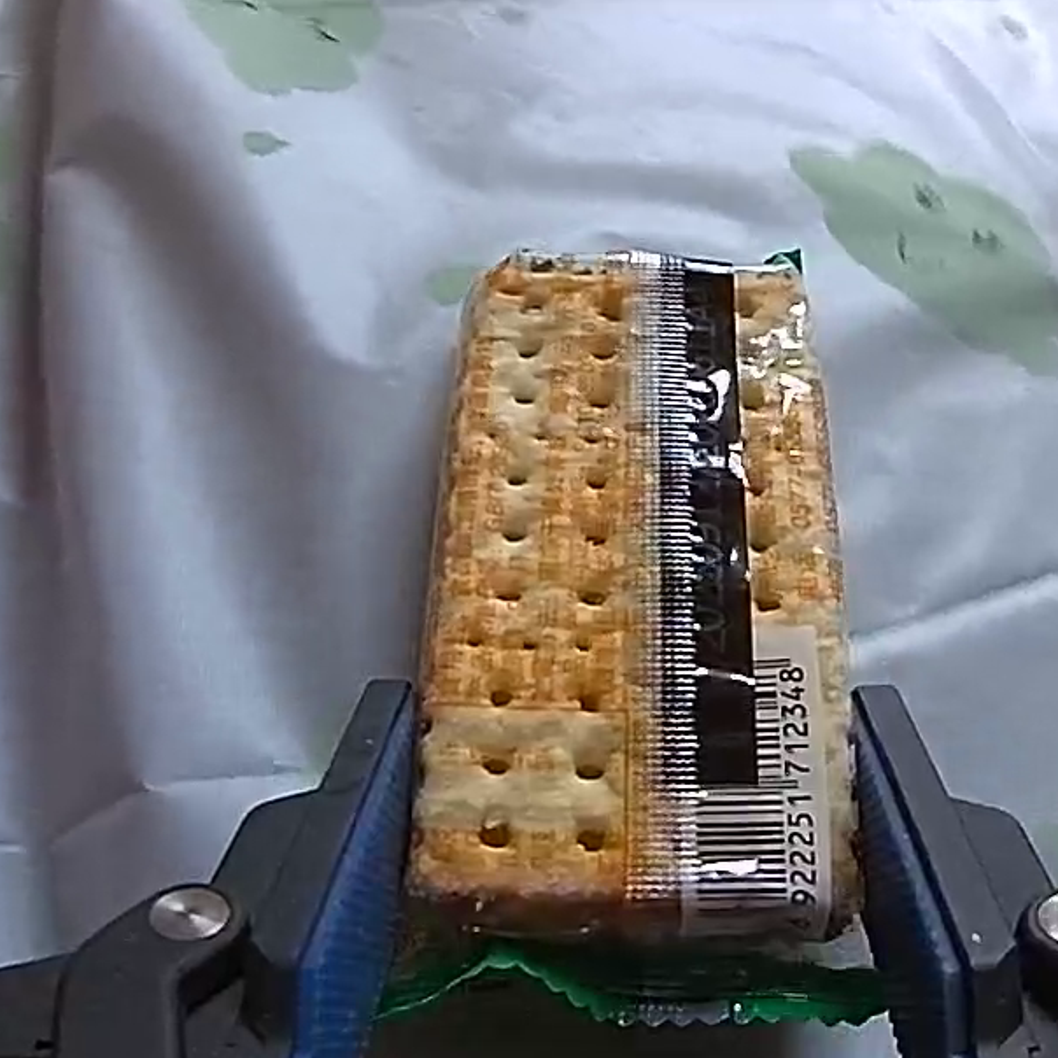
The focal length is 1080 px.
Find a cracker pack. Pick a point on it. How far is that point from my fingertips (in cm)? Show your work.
Where the fingertips would meet: at (625, 706), depth ≈ 13.1 cm
Cracker pack: at (626, 585), depth ≈ 11.9 cm
Ahead = object depth − fingertip depth = 11.9 − 13.1 = -1.2 cm
Right of the fingertips ≈ 0.0 cm
Down from the fingertips ≈ -1.7 cm
Distance = √(ahead² + right² + down²) = √((-1.2)² + 0.0² + (-1.7)²) = 2.1 cm
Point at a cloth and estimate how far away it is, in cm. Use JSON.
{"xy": [810, 42], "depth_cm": 24.2}
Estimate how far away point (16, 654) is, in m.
0.135
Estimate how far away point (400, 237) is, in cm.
18.4
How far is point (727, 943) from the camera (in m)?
0.099
